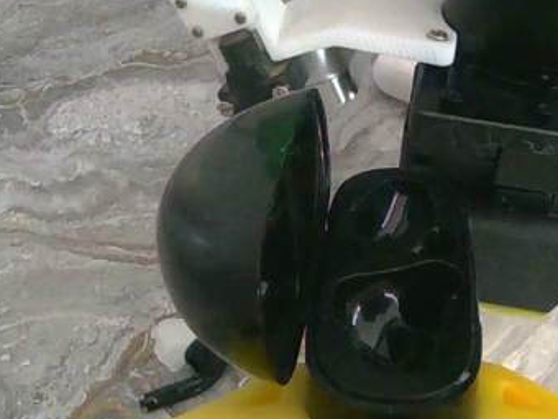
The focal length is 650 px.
How far away does the lid @ x=248, y=242 sit from the point where this was shot? -> ~6.7 cm.
How far away does the charging case @ x=391, y=324 sit from the point where this was shot? -> ~8.0 cm.
How far away does the surface at x=58, y=25 sit from the point where this was shot? -> ~33.7 cm.
How far away does the surface at x=517, y=143 sit from the point where this was shot? -> ~14.7 cm.
How far away does the surface at x=245, y=291 sit from the point where this was shot? -> ~6.5 cm.
How far away does the surface at x=74, y=388 sit from the point where this was shot? -> ~21.8 cm.
